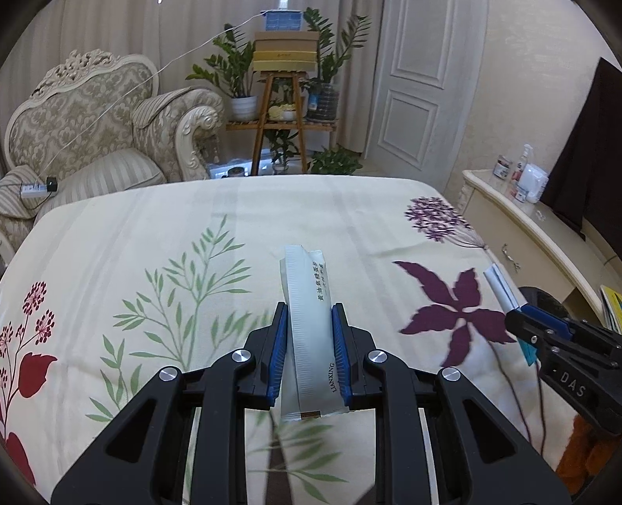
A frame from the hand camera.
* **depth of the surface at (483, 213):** 0.802 m.
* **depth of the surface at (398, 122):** 1.629 m.
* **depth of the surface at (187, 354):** 0.147 m.
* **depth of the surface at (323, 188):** 0.326 m.
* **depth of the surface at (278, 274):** 0.213 m.
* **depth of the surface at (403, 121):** 1.579 m.
